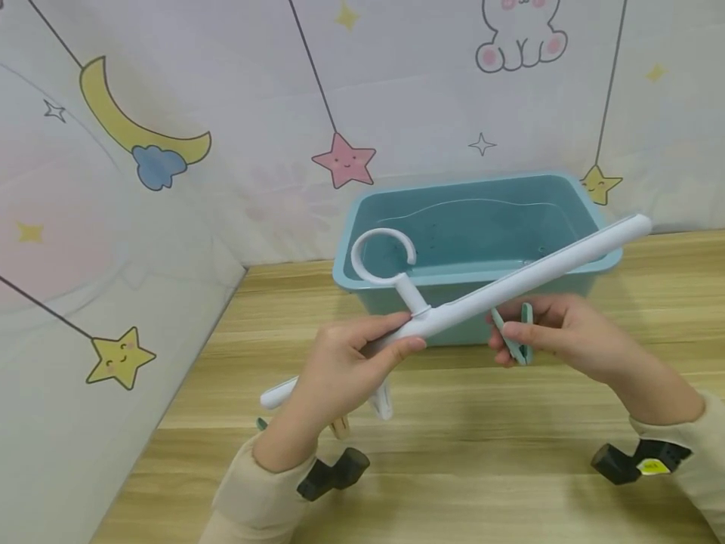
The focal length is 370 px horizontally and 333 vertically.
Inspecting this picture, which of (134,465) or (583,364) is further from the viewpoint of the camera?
(134,465)

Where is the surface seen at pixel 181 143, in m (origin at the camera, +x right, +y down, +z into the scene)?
(-0.273, -0.217, 0.607)

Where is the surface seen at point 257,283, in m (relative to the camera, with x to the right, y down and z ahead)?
(-0.198, 0.024, 0.740)

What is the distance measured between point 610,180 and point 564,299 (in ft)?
1.340

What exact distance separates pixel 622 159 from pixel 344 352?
54.7 cm

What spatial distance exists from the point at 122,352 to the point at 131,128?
1.150ft

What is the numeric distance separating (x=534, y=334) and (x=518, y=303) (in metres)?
0.035

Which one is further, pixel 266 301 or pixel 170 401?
pixel 266 301

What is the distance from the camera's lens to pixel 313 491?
0.304 m

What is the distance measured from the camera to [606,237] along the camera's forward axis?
0.252 m

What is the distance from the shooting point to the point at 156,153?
0.605 m

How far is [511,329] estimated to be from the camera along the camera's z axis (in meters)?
0.282

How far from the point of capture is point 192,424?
0.527 meters

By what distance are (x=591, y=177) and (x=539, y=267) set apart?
1.344ft

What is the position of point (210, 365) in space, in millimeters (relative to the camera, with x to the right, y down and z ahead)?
(-230, 159, 602)

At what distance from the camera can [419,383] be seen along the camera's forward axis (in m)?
0.486

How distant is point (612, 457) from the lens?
0.285 metres

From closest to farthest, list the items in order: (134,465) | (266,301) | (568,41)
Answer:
1. (568,41)
2. (134,465)
3. (266,301)

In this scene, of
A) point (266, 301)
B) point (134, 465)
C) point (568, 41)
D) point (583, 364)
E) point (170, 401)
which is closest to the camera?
point (583, 364)

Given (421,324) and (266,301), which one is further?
(266,301)

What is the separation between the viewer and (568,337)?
0.269 metres

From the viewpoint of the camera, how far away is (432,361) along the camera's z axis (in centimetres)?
50.8

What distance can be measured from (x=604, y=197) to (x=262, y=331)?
24.46 inches
